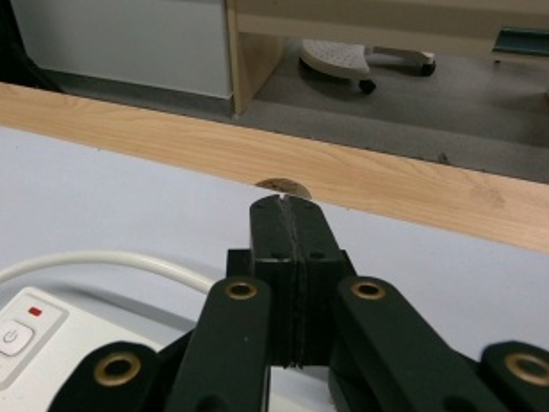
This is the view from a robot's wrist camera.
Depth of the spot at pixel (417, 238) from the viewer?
24.5 centimeters
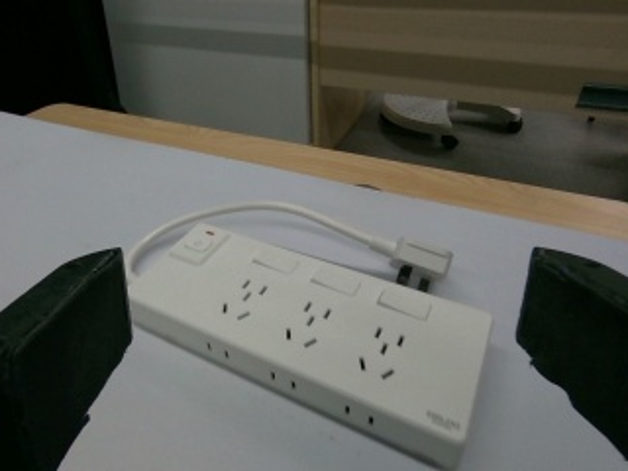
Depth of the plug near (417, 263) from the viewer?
28.0 centimeters
